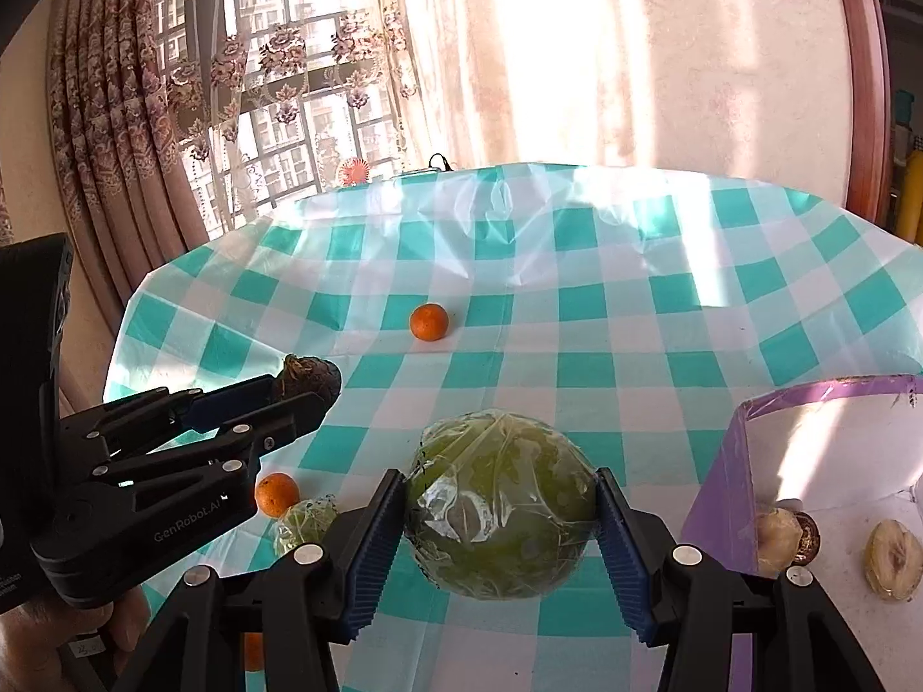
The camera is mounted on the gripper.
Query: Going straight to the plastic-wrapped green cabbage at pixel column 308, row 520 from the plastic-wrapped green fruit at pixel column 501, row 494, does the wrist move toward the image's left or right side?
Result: left
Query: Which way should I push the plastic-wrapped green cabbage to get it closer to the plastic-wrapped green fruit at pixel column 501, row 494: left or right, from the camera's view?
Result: right
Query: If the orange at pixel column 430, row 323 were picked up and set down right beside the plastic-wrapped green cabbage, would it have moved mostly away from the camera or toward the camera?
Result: toward the camera
